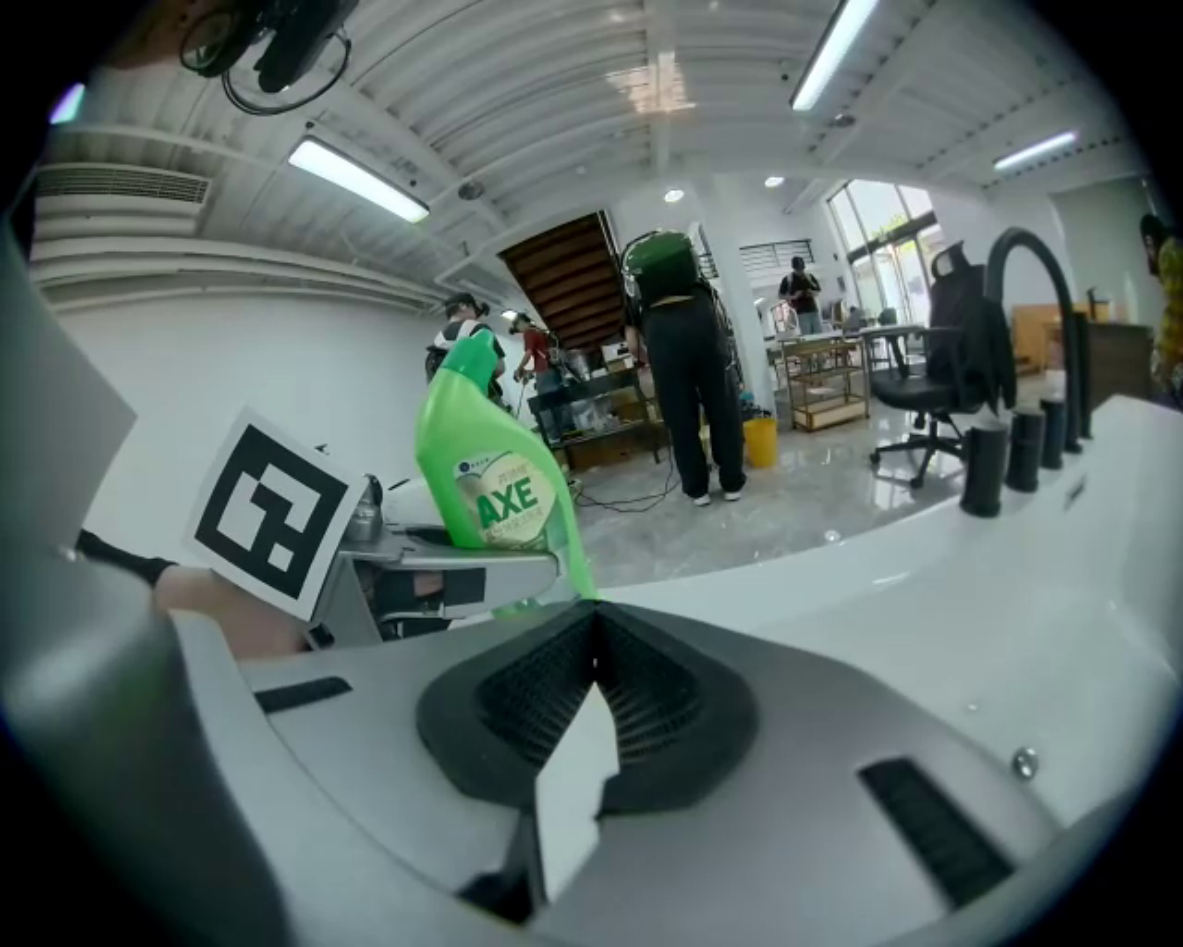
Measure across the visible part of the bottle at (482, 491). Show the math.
True span: about 7.8 cm
Edges: (440, 512), (551, 457)
Span in the image = sqrt((551 - 440)^2 + (512 - 457)^2) = 124 px
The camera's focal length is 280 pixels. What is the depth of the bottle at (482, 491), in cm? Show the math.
Distance = focal length * true span / span in the image = 280 * 7.8 / 124 = 17.6 cm
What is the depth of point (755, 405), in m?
2.346
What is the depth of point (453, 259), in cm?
267.1
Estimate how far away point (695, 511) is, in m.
1.446
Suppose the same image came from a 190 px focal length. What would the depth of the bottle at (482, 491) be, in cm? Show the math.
Distance = focal length * true span / span in the image = 190 * 7.8 / 124 = 12.0 cm
